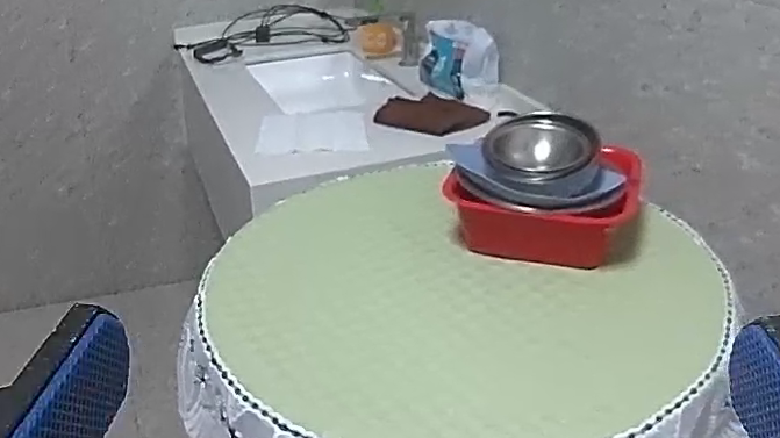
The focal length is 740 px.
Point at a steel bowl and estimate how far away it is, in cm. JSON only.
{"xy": [529, 149], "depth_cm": 91.2}
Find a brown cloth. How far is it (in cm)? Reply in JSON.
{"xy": [438, 117], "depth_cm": 146.6}
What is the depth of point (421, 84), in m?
1.68
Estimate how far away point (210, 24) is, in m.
2.10
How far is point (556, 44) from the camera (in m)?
1.37
